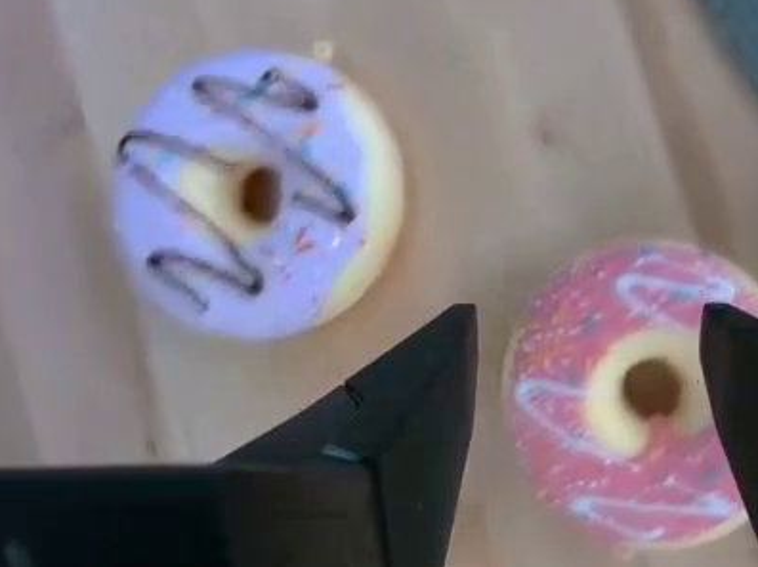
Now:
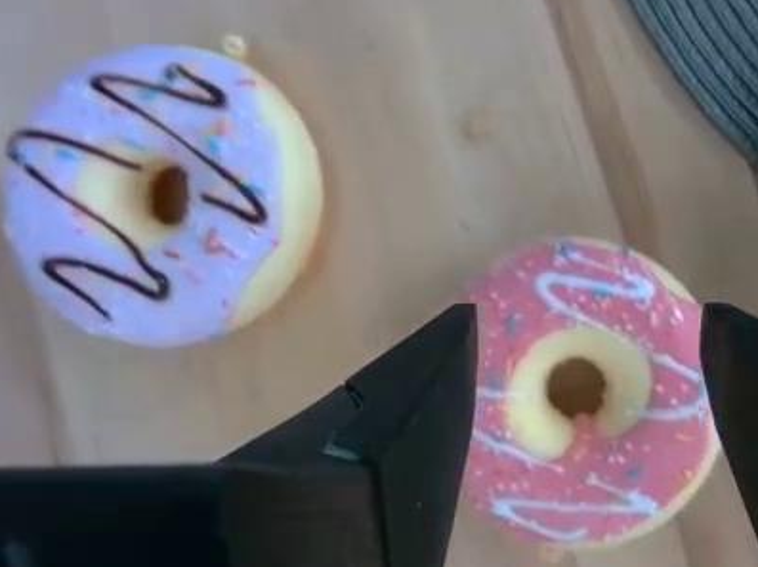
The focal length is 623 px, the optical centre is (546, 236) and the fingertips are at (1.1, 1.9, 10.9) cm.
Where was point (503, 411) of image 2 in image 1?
[581, 409]
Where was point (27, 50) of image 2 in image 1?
[131, 55]
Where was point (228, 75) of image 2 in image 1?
[318, 79]
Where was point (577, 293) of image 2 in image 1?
[658, 293]
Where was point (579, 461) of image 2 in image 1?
[656, 460]
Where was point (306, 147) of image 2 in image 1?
[390, 149]
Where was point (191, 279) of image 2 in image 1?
[284, 275]
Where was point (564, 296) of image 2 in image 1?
[644, 297]
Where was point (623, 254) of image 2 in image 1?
[703, 257]
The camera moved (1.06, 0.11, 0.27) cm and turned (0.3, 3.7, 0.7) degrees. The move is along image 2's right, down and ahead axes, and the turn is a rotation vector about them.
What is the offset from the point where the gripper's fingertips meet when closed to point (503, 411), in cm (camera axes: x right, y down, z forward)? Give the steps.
Same point in image 1: (581, 409)
Lens distortion: small
Corrected for the turn = (581, 409) rotated by (-0.3, -3.7, -0.7) degrees = (543, 412)
Parallax in x = 543 - 503 = 40 px
Pixels from centre = 543 - 546 = -3 px
Depth = (focal length * move right - pixels from centre * move ahead) / parallax = (623 * 1.06 - (-3) * 0.27) / 40 = (660.38 - (-0.81)) / 40 = 661.19 / 40 = 16.5 cm
Right of the camera = (x - centre x) * depth / focal length = (503 - 546) * 16.5 / 623 = -1.1 cm
Down from the camera = (y - centre y) * depth / focal length = (411 - 236) * 16.5 / 623 = 4.6 cm
From the fingertips = (right, down, depth) - fingertips = (-1.1, 4.6, 16.5) - (1.1, 1.9, 10.9) = (-2.2, 2.7, 5.6) cm
Would the fingertips close on that exact spot? no
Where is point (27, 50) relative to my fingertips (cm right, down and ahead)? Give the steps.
Same point in image 1: (131, 55)
Lens distortion: small
Corrected for the turn = (131, 55) rotated by (-0.3, -3.7, -0.7) degrees = (69, 56)
Parallax in x = 69 - 27 = 42 px
Pixels from centre = 69 - 546 = -477 px
Depth = (focal length * move right - pixels from centre * move ahead) / parallax = (623 * 1.06 - (-477) * 0.27) / 42 = (660.38 - (-128.79)) / 42 = 789.17 / 42 = 18.8 cm
Right of the camera ≈ -15.9 cm
Down from the camera ≈ -5.7 cm
From the fingertips = (right, down, depth) - fingertips = (-15.9, -5.7, 18.8) - (1.1, 1.9, 10.9) = (-17.0, -7.6, 7.9) cm
Would the fingertips close on that exact spot? no
